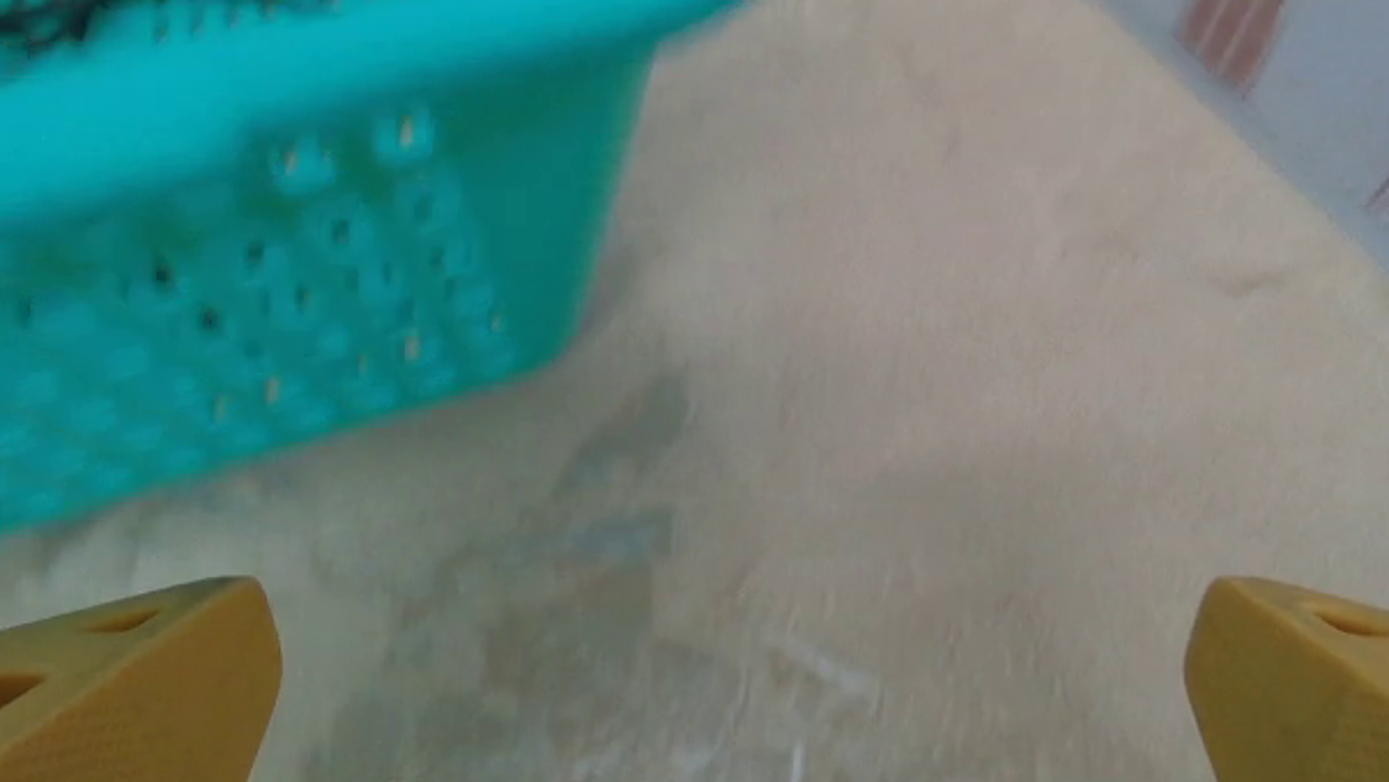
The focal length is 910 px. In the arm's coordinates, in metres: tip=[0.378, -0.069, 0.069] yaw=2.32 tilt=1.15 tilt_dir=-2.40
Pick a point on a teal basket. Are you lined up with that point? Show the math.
Teal basket: at (279, 228)
Going straight down, the gripper lands at: (724, 748)
Error right in the image ≈ -0.051 m
Error up in the image ≈ 0.036 m
Image right, in the arm's axes = (cos(yaw), sin(yaw)) = (cos(2.32), sin(2.32)) = (-0.681, 0.732)
Image up, in the arm's axes = (-sin(yaw), cos(yaw)) = (-0.732, -0.681)
Move = error right · image right + error up · image up = -0.051 · (-0.681, 0.732) + 0.036 · (-0.732, -0.681) = (0.008, -0.062) m
Goal = tip + move = (0.378, -0.069) + (0.008, -0.062) = (0.386, -0.131) m
Distance to move = √(0.008² + (-0.062)²) = 0.063 m
Lined up (within 0.02 m)? 0.063 ≥ 0.02, so no
